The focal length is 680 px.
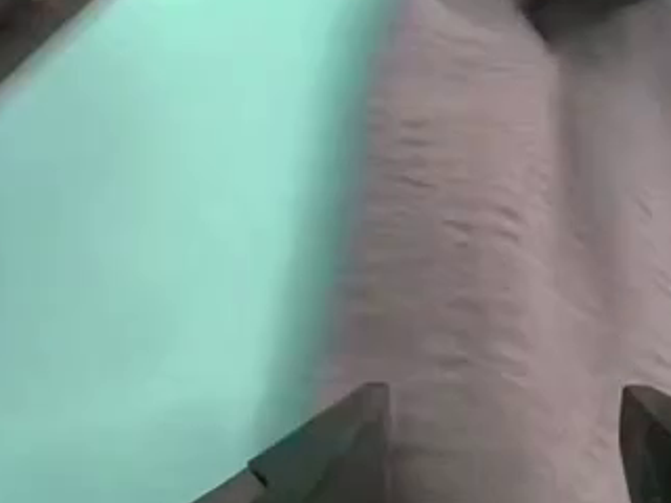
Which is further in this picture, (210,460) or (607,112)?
(607,112)

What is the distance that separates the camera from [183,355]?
6.48 inches

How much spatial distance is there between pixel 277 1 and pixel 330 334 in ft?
0.352

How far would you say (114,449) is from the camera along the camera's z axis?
0.493 ft

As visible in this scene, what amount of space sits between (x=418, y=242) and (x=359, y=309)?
2.3 centimetres

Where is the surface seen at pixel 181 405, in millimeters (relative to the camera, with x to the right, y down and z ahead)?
(-35, 36, 160)

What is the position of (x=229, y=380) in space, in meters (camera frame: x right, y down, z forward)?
(-0.025, 0.031, 0.167)

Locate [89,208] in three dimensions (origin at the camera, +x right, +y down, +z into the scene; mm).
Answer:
(-56, -10, 168)

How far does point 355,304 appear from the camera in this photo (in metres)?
0.171

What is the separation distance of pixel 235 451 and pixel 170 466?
0.049 ft

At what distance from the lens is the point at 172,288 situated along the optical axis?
0.556 feet

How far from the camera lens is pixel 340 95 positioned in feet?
0.702

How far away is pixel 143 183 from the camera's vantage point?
0.176m

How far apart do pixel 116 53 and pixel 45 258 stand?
5.9cm

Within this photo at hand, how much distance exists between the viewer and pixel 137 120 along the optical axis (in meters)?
0.182

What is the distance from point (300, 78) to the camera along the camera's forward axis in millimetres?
210

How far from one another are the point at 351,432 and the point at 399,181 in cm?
11.0

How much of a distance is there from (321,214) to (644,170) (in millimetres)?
116

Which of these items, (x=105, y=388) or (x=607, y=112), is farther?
(x=607, y=112)

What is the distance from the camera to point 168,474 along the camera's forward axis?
0.153 m

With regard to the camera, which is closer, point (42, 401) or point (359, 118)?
point (42, 401)
